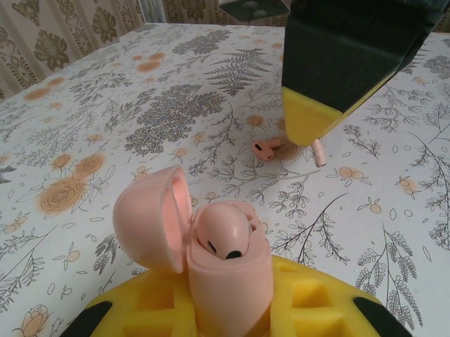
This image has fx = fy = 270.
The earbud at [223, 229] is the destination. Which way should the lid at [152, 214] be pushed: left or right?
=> Right
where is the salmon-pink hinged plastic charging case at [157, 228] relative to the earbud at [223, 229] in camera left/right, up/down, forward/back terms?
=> Left by 0.5 inches; up by 0.1 inches; back by 0.2 inches
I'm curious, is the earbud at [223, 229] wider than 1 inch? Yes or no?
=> No
